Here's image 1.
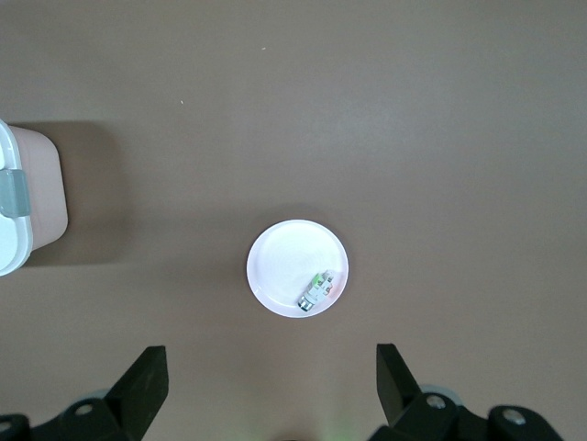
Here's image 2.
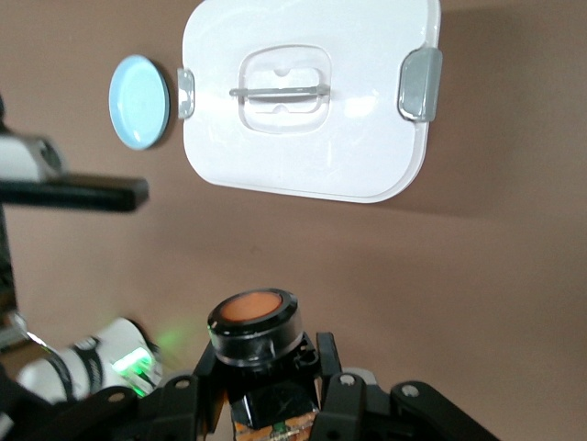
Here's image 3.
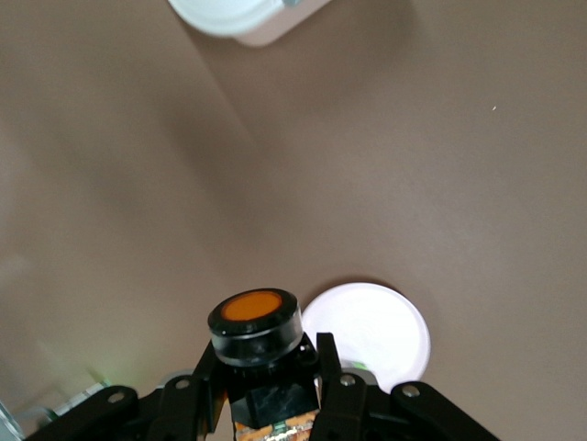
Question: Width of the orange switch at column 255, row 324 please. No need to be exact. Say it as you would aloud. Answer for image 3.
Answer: Three centimetres

